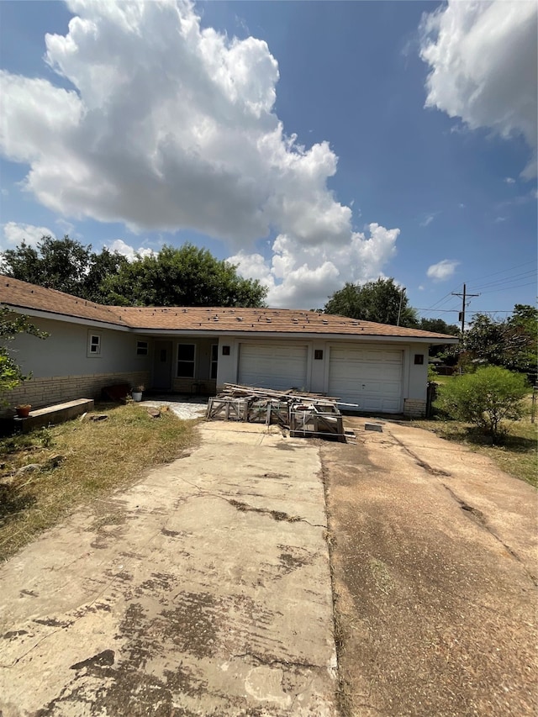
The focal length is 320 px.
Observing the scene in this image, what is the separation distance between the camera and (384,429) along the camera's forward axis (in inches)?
351

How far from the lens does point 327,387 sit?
11.5 m

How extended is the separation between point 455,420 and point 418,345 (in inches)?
105

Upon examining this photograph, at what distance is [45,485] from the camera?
14.1 ft

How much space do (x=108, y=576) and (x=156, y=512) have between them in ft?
3.63

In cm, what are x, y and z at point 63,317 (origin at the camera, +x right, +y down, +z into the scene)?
(-559, -112, 869)

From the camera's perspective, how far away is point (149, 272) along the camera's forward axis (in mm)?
25438

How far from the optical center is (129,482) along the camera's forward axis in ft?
14.9

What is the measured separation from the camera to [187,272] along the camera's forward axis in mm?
25359

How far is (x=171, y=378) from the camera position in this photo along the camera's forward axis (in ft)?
47.3

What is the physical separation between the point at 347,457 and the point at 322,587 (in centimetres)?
378

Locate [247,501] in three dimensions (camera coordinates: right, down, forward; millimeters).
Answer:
(-276, 1838, 4109)

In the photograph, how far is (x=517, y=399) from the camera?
24.0 ft

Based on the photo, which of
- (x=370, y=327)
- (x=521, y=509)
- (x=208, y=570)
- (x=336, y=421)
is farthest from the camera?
(x=370, y=327)

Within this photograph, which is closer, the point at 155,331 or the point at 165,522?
the point at 165,522

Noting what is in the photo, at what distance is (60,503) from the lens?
12.6 feet

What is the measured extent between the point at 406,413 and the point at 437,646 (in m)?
9.53

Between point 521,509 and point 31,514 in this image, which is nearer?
point 31,514

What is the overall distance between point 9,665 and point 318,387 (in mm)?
10182

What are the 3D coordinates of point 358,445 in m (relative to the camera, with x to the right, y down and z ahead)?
(2.00, 1.94, 7.14)

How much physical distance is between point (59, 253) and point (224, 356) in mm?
26392

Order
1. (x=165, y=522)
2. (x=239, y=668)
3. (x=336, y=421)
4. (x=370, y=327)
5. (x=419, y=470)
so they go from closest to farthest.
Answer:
(x=239, y=668) < (x=165, y=522) < (x=419, y=470) < (x=336, y=421) < (x=370, y=327)

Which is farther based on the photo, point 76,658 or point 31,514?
point 31,514
